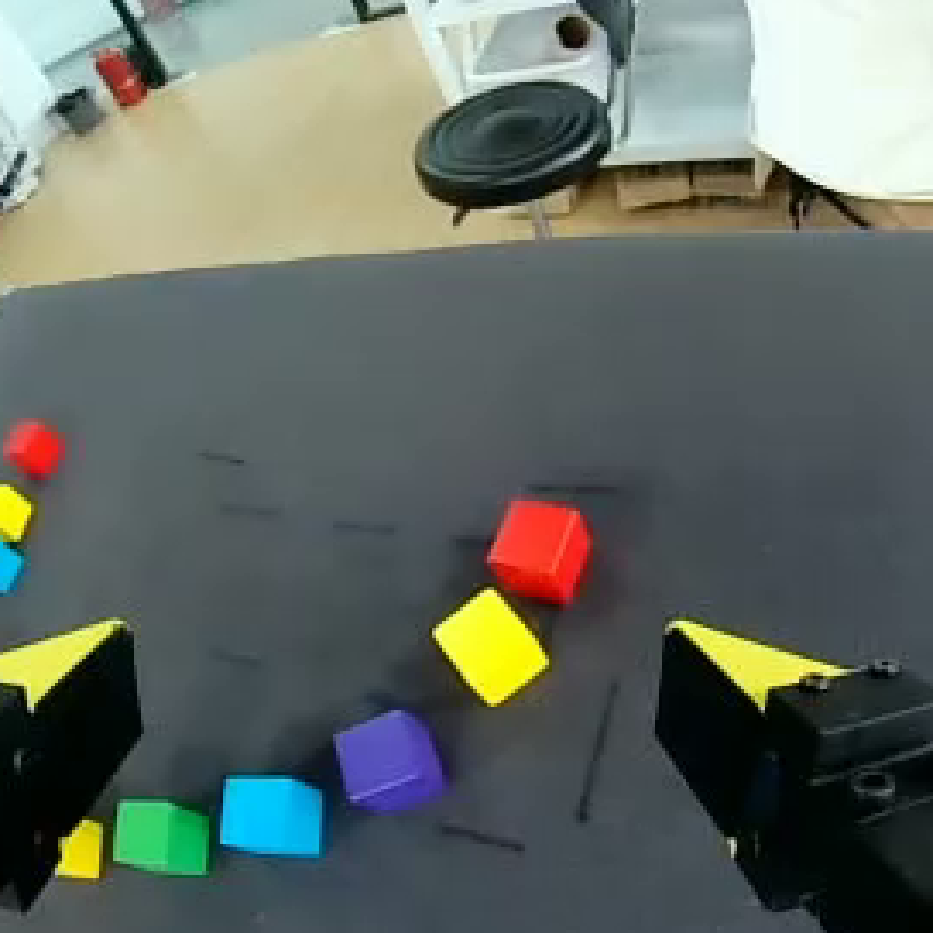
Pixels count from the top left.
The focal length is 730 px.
With the red cube at (x=543, y=543) as the goal, is the required motion of the blue cube at (x=276, y=814) to the left or to the right in the image?

right

To get the blue cube at (x=276, y=814) over to the yellow cube at (x=495, y=653), would it have to go right or left in the image?

right

Starting from the yellow cube at (x=495, y=653), which way in the image do you go to reach the green cube at (x=162, y=835): up or down?

down

Image question: is the yellow cube at (x=495, y=653) up or down from the blue cube at (x=276, y=814)?

up

To reach the red cube at (x=543, y=543), which vertical direction in the picture must the green cube at (x=162, y=835) travel?

up

Picture-wise, does getting the purple cube at (x=389, y=763) to the red cube at (x=543, y=543) require moving it down or up?

up

The green cube at (x=162, y=835) is where the yellow cube at (x=495, y=653) has to end up. Which way does it move, left or right?

left

Which is it in the photo: is the green cube at (x=162, y=835) to the left or to the right of the purple cube at (x=389, y=763)?

left

